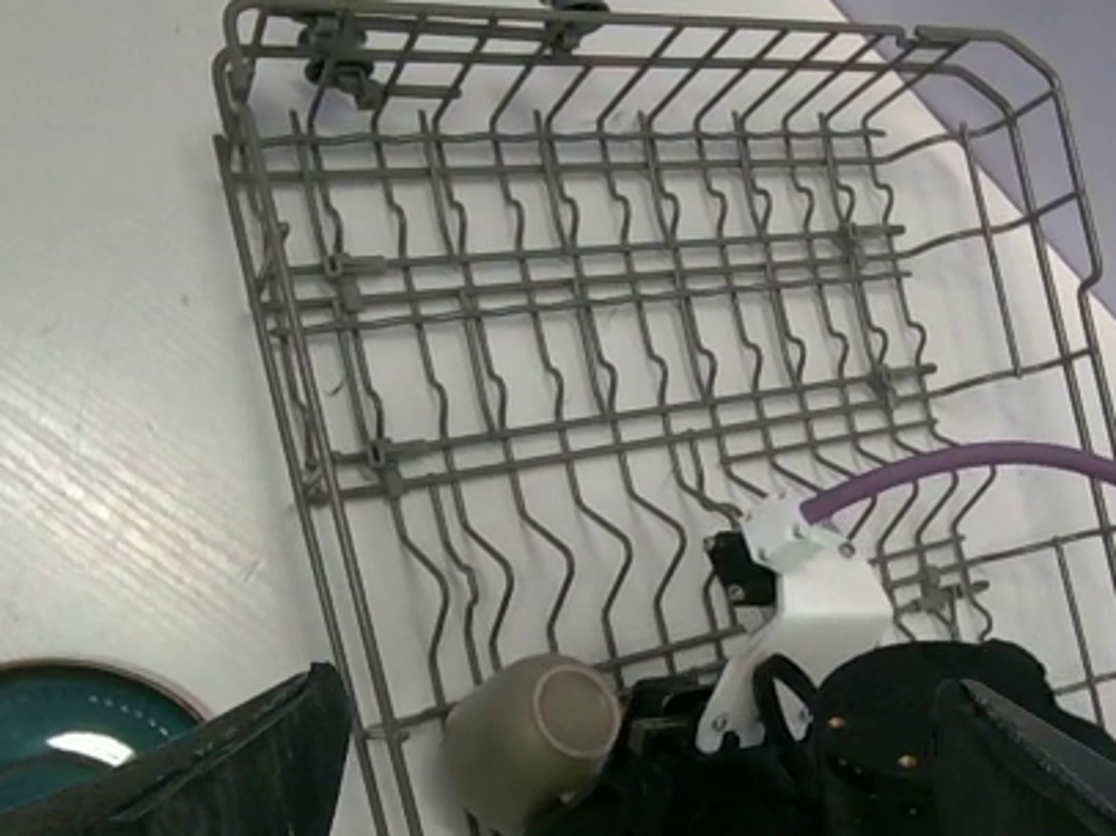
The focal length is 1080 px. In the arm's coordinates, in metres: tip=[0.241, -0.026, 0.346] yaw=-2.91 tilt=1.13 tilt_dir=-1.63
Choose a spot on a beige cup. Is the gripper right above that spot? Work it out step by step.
Beige cup: pixel (529, 741)
Where the gripper would land: (239, 729)
Gap right in the picture ≈ 0.093 m
Gap up in the picture ≈ -0.003 m
Picture right, in the arm's axes = (cos(yaw), sin(yaw)) = (cos(-2.91), sin(-2.91)) = (-0.973, -0.230)
Picture up, in the arm's axes = (-sin(yaw), cos(yaw)) = (0.230, -0.973)
Move = gap right × picture right + gap up × picture up = 0.093 × (-0.973, -0.230) + (-0.003) × (0.230, -0.973) = (-0.091, -0.018) m
Goal = tip + move = (0.241, -0.026) + (-0.091, -0.018) = (0.150, -0.044) m
Length of the move = √((-0.091)² + (-0.018)²) = 0.093 m
Lined up (within 0.02 m)? 0.093 ≥ 0.02, so no
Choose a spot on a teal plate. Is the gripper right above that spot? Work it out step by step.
Teal plate: pixel (4, 735)
Where the gripper would land: (239, 729)
Gap right in the picture ≈ -0.081 m
Gap up in the picture ≈ -0.004 m
Picture right, in the arm's axes = (cos(yaw), sin(yaw)) = (cos(-2.91), sin(-2.91)) = (-0.973, -0.230)
Picture up, in the arm's axes = (-sin(yaw), cos(yaw)) = (0.230, -0.973)
Move = gap right × picture right + gap up × picture up = -0.081 × (-0.973, -0.230) + (-0.004) × (0.230, -0.973) = (0.078, 0.023) m
Goal = tip + move = (0.241, -0.026) + (0.078, 0.023) = (0.319, -0.003) m
Length of the move = √(0.078² + 0.023²) = 0.081 m
Lined up (within 0.02 m)? 0.081 ≥ 0.02, so no
